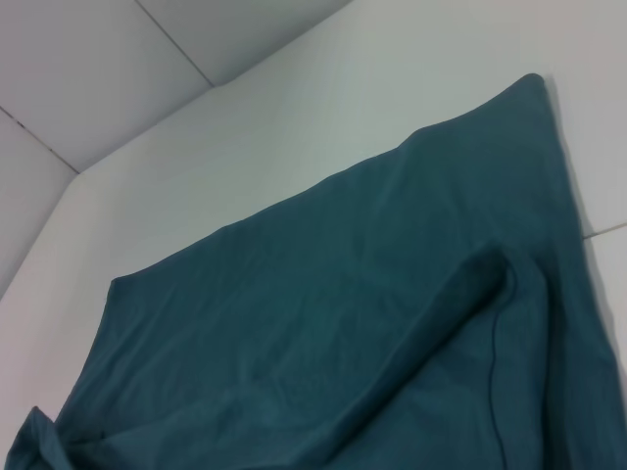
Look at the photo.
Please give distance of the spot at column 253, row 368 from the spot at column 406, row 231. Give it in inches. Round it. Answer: 6 inches
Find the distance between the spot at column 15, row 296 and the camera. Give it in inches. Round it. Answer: 39 inches
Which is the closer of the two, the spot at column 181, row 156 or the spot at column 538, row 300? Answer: the spot at column 538, row 300
